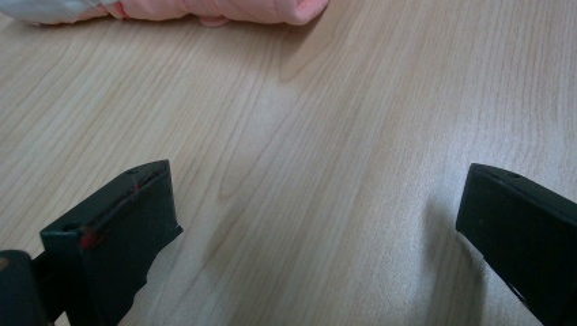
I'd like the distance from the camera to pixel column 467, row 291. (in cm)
9.2 cm

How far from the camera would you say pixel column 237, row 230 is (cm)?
10.9 cm

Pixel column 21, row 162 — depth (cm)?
13.7 cm

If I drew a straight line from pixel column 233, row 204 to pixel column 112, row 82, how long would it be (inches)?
3.8 in

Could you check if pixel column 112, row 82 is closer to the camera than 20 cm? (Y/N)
Y

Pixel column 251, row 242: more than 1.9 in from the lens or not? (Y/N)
Y

